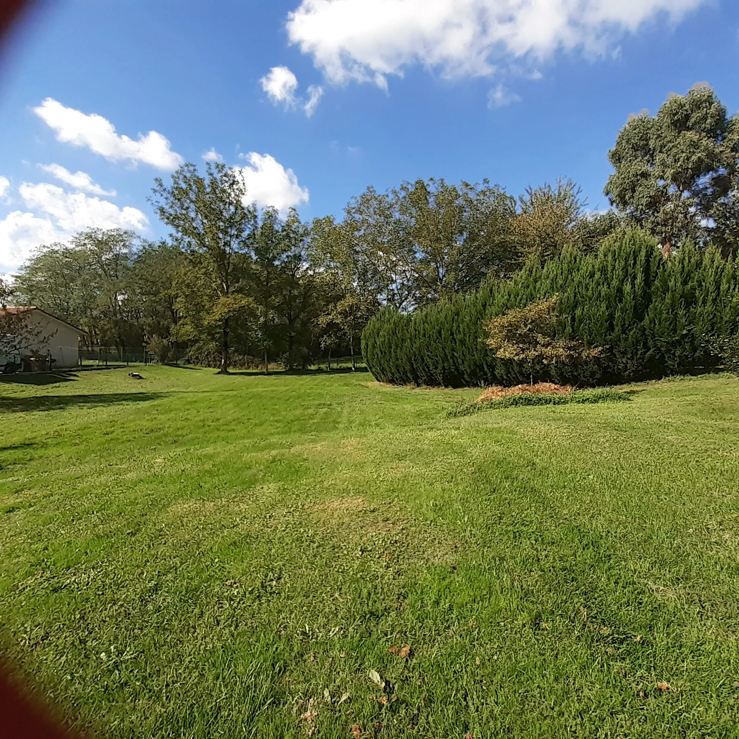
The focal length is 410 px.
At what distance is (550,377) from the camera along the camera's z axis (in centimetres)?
1152

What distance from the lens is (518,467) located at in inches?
181

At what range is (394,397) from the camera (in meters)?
12.4

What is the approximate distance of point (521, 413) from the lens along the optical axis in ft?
25.0

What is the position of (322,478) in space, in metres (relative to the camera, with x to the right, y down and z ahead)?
(-0.55, 1.27, 4.76)

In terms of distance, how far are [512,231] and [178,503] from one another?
23.1 meters

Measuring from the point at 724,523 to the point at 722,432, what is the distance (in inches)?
107

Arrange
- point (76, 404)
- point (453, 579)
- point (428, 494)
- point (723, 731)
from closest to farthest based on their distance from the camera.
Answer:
point (723, 731) → point (453, 579) → point (428, 494) → point (76, 404)

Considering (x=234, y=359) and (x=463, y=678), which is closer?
(x=463, y=678)

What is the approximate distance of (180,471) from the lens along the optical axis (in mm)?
5309

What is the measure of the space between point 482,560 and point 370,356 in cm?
1543

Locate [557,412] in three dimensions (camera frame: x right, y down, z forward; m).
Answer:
(3.39, 0.77, 7.37)

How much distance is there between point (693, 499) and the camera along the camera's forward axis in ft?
11.8

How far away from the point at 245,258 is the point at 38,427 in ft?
69.1

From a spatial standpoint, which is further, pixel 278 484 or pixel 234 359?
pixel 234 359

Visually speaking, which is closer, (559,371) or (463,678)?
(463,678)

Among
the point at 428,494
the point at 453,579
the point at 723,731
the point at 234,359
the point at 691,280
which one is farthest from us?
the point at 234,359

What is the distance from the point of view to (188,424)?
29.4ft

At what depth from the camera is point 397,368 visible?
54.3ft

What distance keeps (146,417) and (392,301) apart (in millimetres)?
18539

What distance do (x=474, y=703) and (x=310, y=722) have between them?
0.74 metres

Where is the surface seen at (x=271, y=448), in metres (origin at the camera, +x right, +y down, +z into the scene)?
(-1.53, 1.24, 6.38)

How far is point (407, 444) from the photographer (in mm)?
5977
